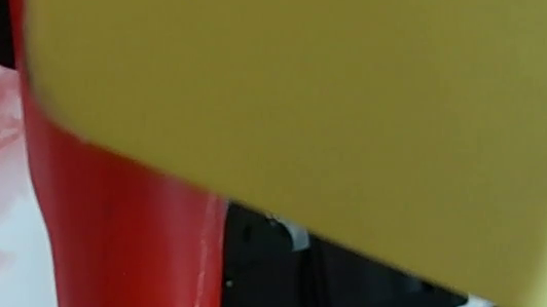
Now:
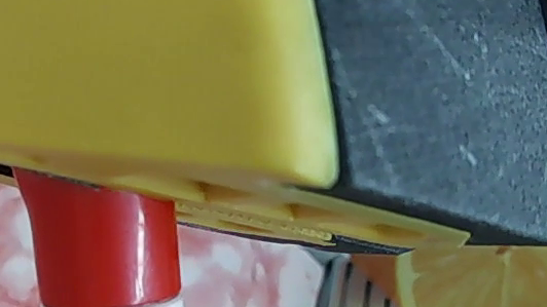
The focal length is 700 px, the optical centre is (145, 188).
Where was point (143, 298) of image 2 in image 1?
moved
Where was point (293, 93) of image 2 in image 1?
moved
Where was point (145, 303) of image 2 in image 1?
moved
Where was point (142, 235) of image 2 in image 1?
moved
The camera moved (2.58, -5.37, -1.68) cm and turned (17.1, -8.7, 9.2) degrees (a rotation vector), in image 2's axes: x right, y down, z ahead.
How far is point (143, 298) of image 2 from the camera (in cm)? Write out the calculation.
Same point in image 1: it moved, so can't triangulate
Depth ≈ 6.9 cm
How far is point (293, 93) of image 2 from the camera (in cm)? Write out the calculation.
Same point in image 1: it moved, so can't triangulate
Depth ≈ 4.6 cm
